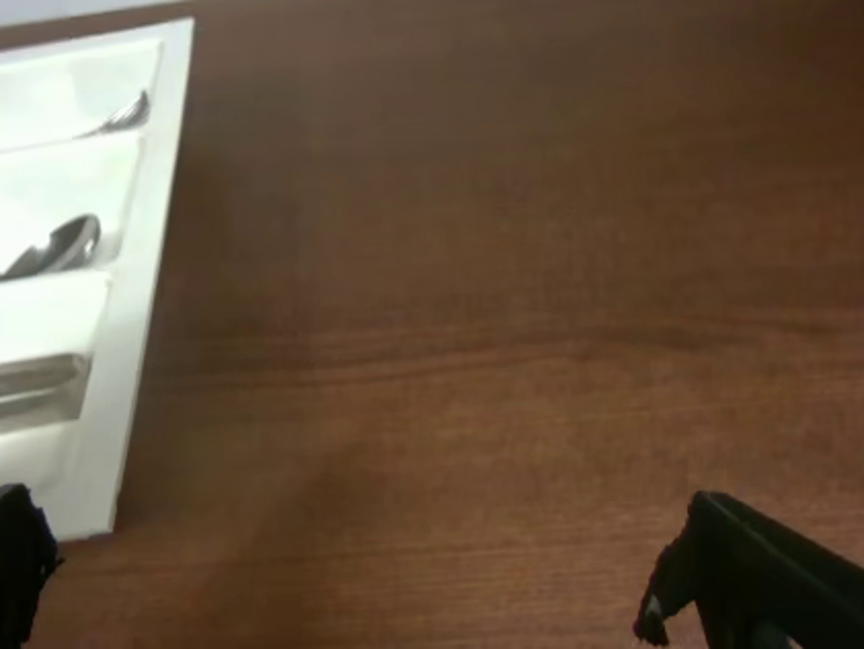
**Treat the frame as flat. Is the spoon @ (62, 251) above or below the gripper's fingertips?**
above

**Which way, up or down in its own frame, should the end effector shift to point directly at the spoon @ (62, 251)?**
down

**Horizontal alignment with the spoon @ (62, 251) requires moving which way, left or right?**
left

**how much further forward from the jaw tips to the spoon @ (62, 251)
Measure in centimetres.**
roughly 25.2 cm

